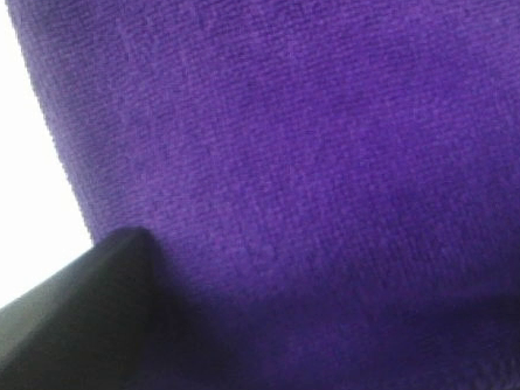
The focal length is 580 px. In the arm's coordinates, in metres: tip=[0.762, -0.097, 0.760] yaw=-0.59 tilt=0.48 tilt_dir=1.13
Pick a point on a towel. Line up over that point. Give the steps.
Towel: pixel (318, 113)
Where the gripper would land: (342, 268)
Gap right in the picture ≈ -0.005 m
Gap up in the picture ≈ 0.030 m
Picture right, in the arm's axes = (cos(yaw), sin(yaw)) = (cos(-0.59), sin(-0.59)) = (0.831, -0.556)
Picture up, in the arm's axes = (-sin(yaw), cos(yaw)) = (0.556, 0.831)
Move = gap right × picture right + gap up × picture up = -0.005 × (0.831, -0.556) + 0.030 × (0.556, 0.831) = (0.013, 0.028) m
Goal = tip + move = (0.762, -0.097) + (0.013, 0.028) = (0.775, -0.069) m
Distance to move = √(0.013² + 0.028²) = 0.031 m
Lined up before the move (within 0.02 m)? 0.031 ≥ 0.02, so no
